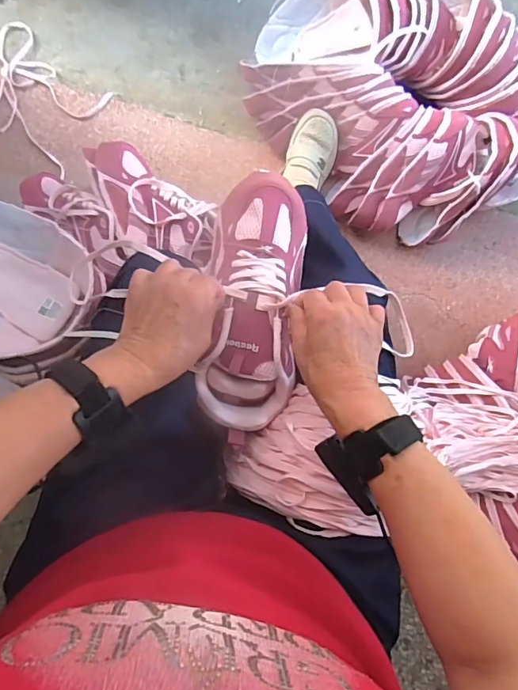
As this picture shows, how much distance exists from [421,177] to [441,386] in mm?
364

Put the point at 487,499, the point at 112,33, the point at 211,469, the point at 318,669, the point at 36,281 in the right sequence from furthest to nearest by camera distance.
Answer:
1. the point at 112,33
2. the point at 487,499
3. the point at 36,281
4. the point at 211,469
5. the point at 318,669

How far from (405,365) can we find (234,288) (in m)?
0.544

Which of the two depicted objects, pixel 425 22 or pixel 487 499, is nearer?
pixel 487 499

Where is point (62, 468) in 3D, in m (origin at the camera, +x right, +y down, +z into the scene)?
(-0.147, 0.093, 0.369)

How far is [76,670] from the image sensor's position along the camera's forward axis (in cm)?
19.6

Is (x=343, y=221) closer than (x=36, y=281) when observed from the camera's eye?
No

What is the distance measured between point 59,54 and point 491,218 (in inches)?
36.49

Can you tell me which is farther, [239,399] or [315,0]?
[315,0]

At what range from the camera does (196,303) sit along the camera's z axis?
38.4 centimetres

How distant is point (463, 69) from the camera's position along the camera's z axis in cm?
88.3

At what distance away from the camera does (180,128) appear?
3.029 ft

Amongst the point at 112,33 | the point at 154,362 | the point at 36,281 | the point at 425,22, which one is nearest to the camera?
the point at 154,362

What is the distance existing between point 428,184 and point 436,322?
0.256 m

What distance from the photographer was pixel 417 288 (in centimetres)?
92.8

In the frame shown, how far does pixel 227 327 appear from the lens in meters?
0.448

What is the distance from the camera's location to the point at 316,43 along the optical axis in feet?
2.992

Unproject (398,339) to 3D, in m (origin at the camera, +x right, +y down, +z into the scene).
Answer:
(0.266, -0.010, 0.915)

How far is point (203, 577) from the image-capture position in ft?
1.033

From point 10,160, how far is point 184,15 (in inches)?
18.63

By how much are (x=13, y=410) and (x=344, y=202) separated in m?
0.704

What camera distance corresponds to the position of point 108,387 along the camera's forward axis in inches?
13.63

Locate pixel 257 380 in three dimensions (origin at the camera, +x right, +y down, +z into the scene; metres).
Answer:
(-0.002, 0.034, 0.468)
